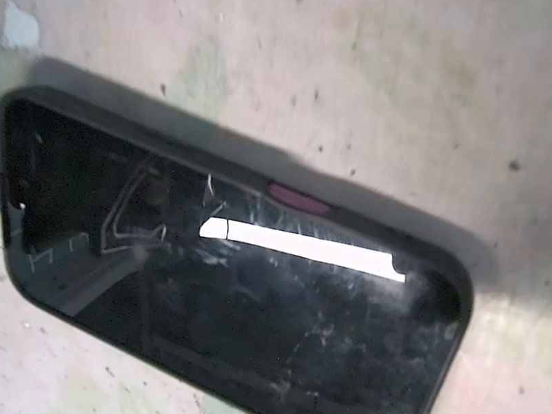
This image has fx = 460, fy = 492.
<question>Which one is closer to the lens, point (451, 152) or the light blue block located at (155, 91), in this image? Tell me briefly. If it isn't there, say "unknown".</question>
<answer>unknown</answer>
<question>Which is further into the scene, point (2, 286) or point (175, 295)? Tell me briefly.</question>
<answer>Looks like point (2, 286).</answer>
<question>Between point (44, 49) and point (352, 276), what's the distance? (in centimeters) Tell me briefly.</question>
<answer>~11.5 cm</answer>
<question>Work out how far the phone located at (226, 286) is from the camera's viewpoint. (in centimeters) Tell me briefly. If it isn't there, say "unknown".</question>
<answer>Around 14.8 cm.</answer>
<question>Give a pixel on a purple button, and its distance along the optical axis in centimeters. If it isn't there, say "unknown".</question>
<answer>(299, 199), 13.0 cm</answer>
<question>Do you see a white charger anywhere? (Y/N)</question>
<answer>N</answer>
